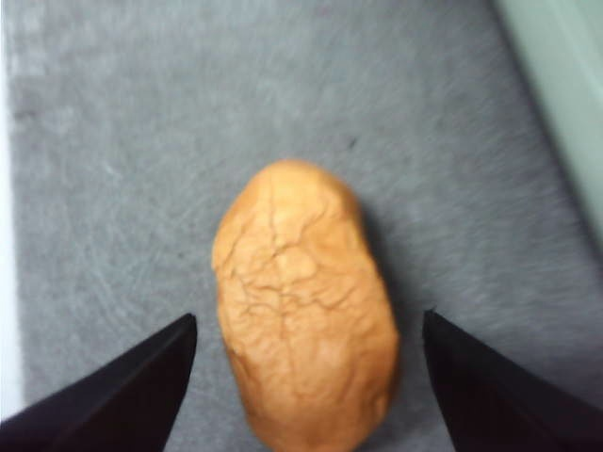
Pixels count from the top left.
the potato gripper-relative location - left 3 millimeters; up 7 millimeters; back 4 millimeters
